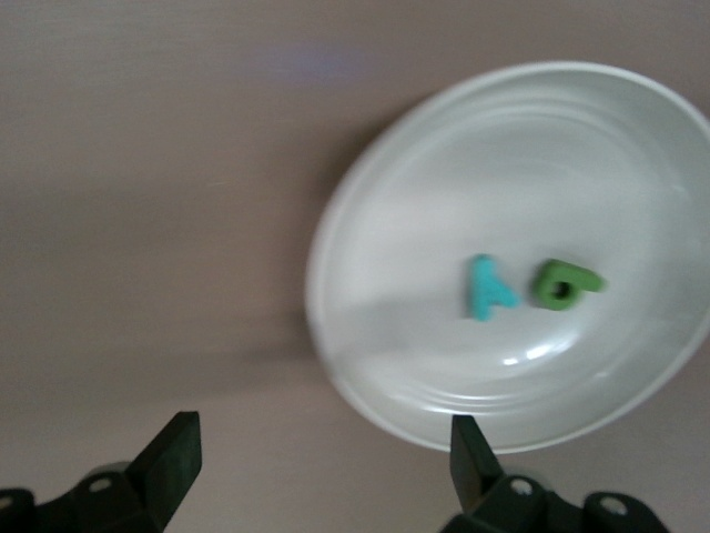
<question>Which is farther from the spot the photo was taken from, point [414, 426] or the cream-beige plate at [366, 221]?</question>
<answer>point [414, 426]</answer>
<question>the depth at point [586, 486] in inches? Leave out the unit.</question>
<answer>11.5</answer>
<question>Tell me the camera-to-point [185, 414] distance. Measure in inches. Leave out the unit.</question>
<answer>5.6</answer>
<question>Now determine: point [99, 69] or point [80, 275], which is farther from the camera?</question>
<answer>point [80, 275]</answer>
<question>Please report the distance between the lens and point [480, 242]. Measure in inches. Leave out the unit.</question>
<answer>8.3</answer>
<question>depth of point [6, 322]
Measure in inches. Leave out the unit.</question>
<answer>8.7</answer>
